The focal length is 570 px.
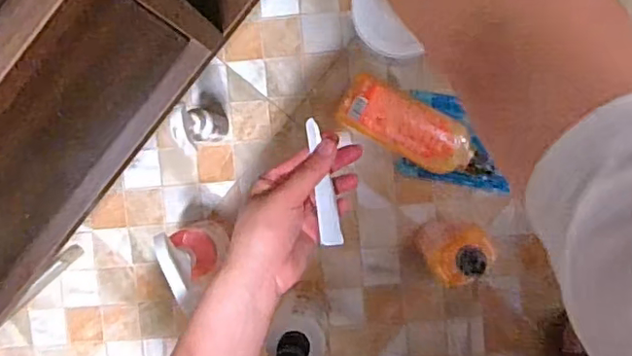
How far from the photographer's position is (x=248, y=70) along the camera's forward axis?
30.39 inches

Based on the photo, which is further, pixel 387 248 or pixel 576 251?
pixel 387 248

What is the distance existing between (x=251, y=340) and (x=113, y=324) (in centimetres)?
46.3

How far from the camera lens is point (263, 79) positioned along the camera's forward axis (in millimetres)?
772

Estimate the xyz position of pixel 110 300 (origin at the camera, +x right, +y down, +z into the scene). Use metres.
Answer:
(-0.292, 0.173, 0.811)

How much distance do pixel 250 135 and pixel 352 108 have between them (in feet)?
0.495

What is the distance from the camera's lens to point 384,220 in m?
0.777

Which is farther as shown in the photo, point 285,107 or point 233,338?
point 285,107

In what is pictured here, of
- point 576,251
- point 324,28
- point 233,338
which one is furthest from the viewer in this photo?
point 324,28

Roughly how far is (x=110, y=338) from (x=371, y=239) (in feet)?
1.312

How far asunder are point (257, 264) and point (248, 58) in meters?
0.412

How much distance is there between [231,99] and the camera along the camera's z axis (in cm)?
77.6

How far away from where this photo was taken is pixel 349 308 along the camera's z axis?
0.794m

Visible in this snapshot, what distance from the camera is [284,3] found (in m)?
0.762

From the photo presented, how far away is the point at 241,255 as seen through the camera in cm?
42.5

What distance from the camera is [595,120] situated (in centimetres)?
20.3

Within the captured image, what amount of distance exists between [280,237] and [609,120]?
274 mm

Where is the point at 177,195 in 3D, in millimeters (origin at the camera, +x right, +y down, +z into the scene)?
(-190, 25, 786)

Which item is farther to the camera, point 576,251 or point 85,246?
point 85,246

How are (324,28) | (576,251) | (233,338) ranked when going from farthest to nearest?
(324,28) > (233,338) > (576,251)

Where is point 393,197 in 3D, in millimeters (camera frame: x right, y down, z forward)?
(105, 27, 770)

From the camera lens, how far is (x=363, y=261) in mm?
789

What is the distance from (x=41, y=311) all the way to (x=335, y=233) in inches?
21.20
